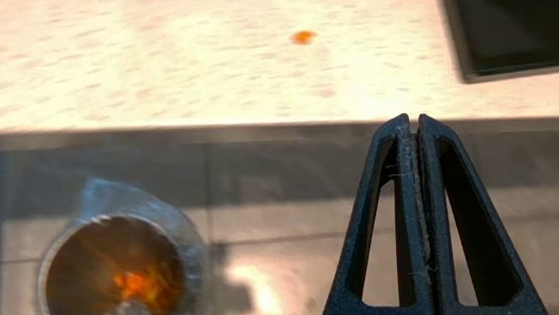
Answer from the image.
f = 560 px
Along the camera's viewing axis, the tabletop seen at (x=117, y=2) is 33 cm out.
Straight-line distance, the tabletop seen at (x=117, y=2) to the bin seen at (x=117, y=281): 62 cm.
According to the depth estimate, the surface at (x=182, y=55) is 33 cm from the camera.
